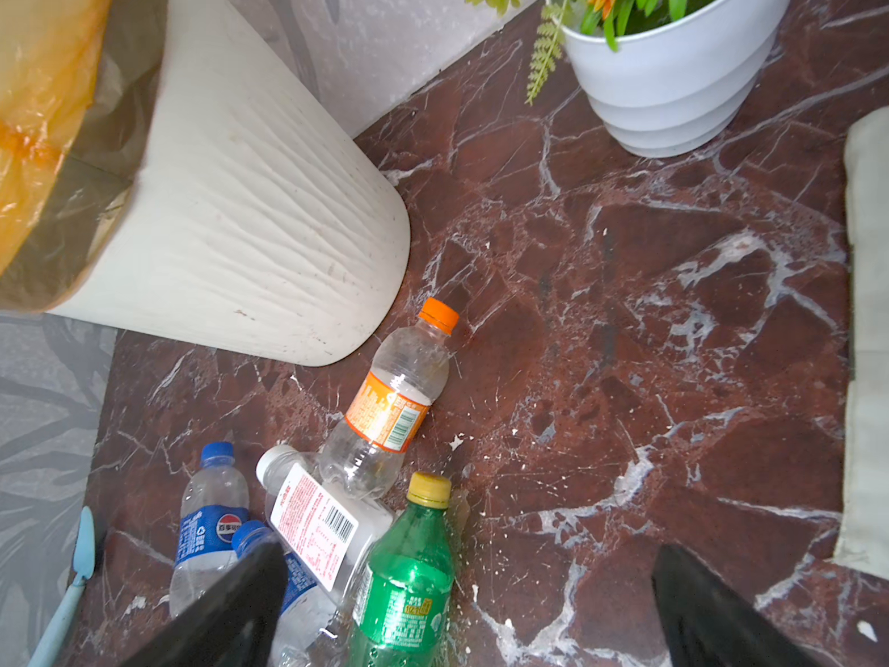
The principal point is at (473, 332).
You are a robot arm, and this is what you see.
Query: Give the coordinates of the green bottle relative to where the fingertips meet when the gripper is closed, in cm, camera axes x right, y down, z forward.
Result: (-3.6, 9.7, 14.9)
